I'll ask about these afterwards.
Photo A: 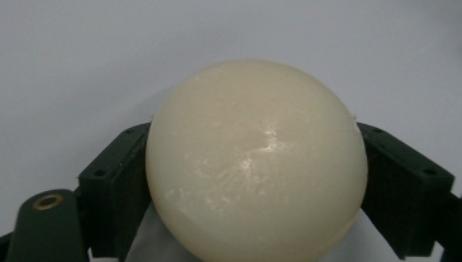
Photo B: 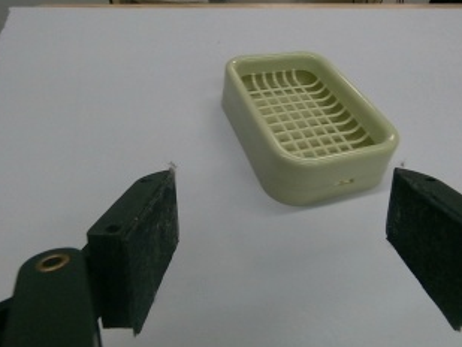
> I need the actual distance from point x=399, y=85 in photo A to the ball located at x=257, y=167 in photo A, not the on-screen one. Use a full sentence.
The straight-line distance between point x=399, y=85 in photo A and the ball located at x=257, y=167 in photo A is 4.4 in.
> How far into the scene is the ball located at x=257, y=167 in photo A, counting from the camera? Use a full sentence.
The ball located at x=257, y=167 in photo A lies at roughly 2.6 in from the camera.
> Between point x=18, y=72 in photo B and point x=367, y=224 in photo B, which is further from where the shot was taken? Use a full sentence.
Of point x=367, y=224 in photo B and point x=18, y=72 in photo B, the more distant from the viewpoint is point x=18, y=72 in photo B.
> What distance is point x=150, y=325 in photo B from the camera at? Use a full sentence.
The distance from the camera to point x=150, y=325 in photo B comes out to 5.6 in.
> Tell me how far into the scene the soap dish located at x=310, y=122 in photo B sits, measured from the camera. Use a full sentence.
Along the camera's viewing axis, the soap dish located at x=310, y=122 in photo B is 8.8 in out.
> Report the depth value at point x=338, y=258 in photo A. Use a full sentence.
Looking through the camera, point x=338, y=258 in photo A is about 3.9 in away.
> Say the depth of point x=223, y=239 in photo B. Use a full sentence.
Relative to the camera, point x=223, y=239 in photo B sits at a depth of 6.8 in.
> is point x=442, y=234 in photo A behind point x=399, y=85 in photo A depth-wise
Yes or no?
no
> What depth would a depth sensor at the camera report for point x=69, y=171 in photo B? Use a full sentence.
The camera is separated from point x=69, y=171 in photo B by 7.9 in.
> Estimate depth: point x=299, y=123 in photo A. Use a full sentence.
The distance from the camera to point x=299, y=123 in photo A comes out to 2.8 in.
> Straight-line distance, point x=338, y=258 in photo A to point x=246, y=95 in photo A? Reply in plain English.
Straight-line distance, point x=338, y=258 in photo A to point x=246, y=95 in photo A: 2.7 in.
